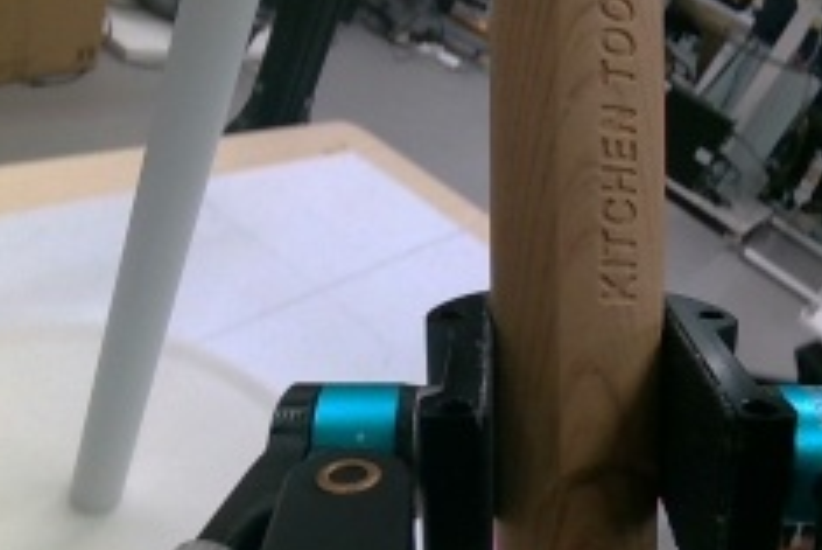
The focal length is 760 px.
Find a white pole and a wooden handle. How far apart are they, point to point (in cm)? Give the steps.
White pole: at (148, 303), depth: about 25.6 cm
Wooden handle: at (578, 19), depth: about 7.5 cm
Offset across the image: about 12.9 cm
Depth offset = 25.6 - 7.5 = 18.1 cm
Straight-line distance = sqrt(offset across the image^2 + depth offset^2) = sqrt(12.9^2 + 18.1^2) = 22.2 cm
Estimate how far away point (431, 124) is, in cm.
278.8
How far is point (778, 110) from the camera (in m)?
3.248
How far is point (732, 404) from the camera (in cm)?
6.8
